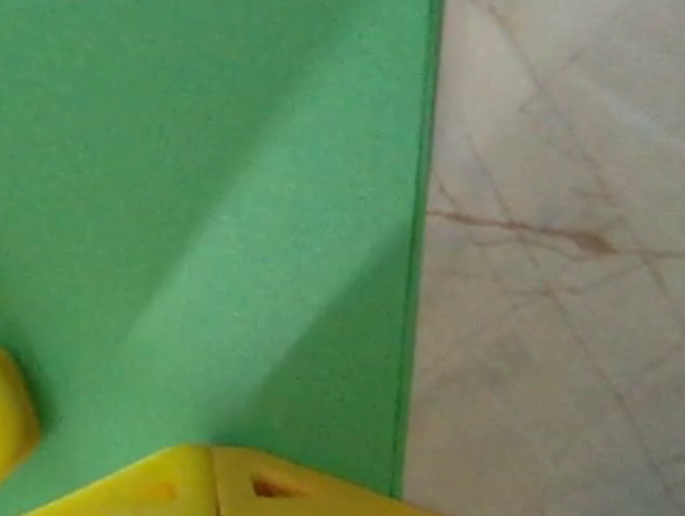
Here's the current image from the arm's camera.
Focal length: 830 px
Can you estimate how far the spot at pixel [225, 116] is from the spot at pixel [650, 129] (inches)? Leave out the unit.
1.4
In this picture, how far from the camera is the spot at pixel [221, 349] (inches)? Leave out the unit.
3.4
What distance is there between the spot at pixel [518, 248] and the spot at pixel [424, 284] (inches)? Leave out the unit.
0.4
Distance between the spot at pixel [221, 349] and the spot at pixel [279, 17] please
Give it in inches. Leave out the unit.
1.4
How far away from the viewer does the spot at pixel [518, 248] sit (inches)? Leave out the unit.
2.5
Camera distance of the spot at pixel [650, 129] (inches)? Leave out the unit.
2.1
How far does the camera sit from the spot at pixel [225, 116] (inches)? Leave out the unit.
2.9
In this picture, how far from the camera is the spot at pixel [279, 17] (inches)? Leave out the unit.
2.6
